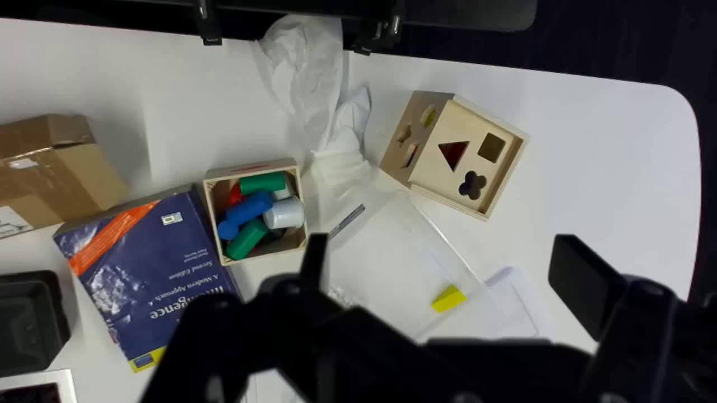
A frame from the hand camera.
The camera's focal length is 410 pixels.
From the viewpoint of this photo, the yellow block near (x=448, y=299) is 80.7 centimetres away.
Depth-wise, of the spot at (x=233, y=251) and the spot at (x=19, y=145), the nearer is the spot at (x=19, y=145).
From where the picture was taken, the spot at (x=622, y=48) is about 176.4 centimetres away.
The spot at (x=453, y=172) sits 58.6 centimetres from the camera.
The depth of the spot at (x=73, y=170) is 50.4 centimetres.
